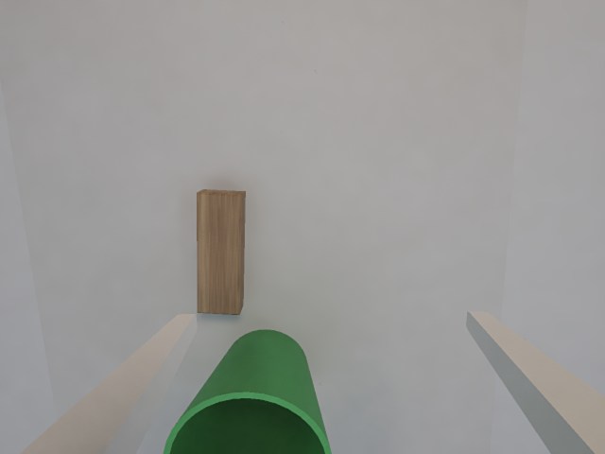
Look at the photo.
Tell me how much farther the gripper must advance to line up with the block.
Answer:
11.2cm
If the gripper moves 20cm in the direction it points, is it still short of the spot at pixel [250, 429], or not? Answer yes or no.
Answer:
no
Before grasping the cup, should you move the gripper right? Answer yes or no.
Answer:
no
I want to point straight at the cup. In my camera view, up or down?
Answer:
down
